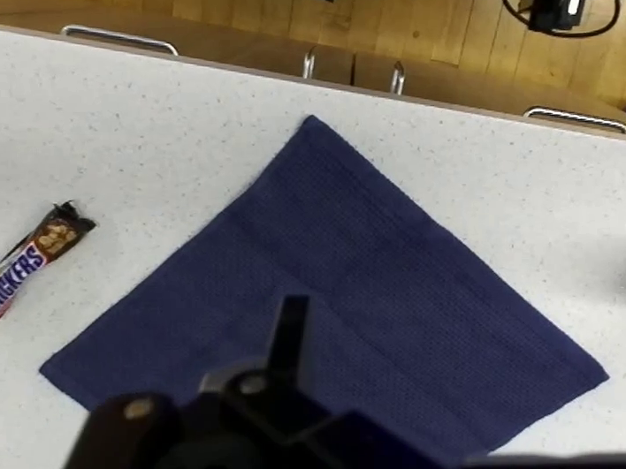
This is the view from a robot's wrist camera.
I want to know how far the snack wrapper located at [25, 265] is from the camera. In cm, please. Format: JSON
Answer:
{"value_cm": 50.8}
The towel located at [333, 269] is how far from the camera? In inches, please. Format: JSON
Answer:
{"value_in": 20.6}
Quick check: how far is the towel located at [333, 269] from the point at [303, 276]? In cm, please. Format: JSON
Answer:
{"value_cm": 2.5}
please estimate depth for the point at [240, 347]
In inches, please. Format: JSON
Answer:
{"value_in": 21.8}
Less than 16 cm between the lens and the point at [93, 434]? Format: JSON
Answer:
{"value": true}
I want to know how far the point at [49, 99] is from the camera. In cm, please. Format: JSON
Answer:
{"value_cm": 49.4}
